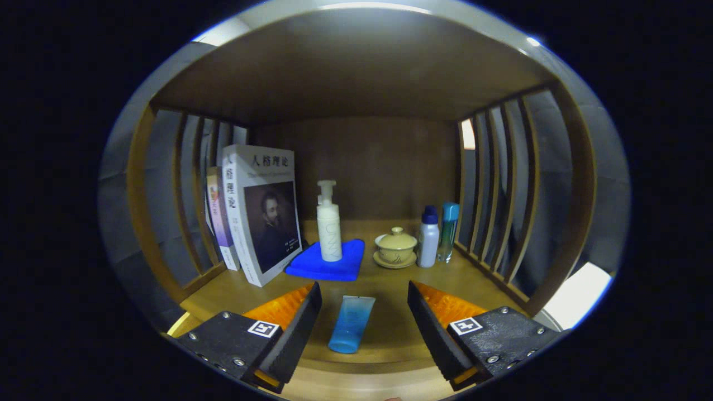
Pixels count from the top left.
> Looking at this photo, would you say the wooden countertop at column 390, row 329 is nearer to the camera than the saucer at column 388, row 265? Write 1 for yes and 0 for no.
1
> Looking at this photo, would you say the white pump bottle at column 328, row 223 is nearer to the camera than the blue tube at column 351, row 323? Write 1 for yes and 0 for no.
0
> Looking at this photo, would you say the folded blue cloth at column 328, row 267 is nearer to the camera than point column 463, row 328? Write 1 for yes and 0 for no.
0
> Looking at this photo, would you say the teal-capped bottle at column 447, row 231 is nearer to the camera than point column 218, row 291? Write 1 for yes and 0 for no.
0
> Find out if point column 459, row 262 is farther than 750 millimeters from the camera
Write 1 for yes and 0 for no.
0
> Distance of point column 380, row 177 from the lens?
Estimated at 42.3 centimeters.
